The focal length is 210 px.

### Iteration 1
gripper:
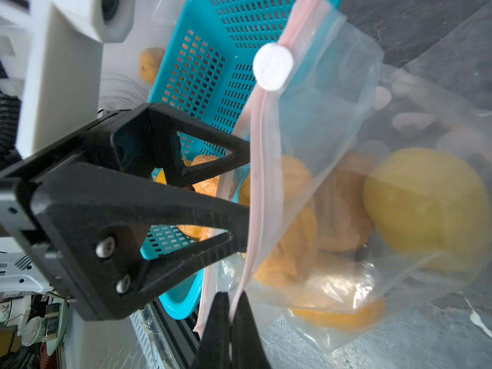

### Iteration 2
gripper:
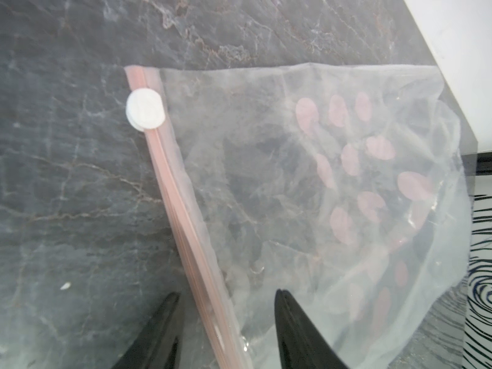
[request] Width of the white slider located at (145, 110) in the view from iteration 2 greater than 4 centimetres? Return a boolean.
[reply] False
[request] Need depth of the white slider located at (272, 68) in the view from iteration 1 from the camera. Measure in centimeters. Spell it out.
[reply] Eight centimetres
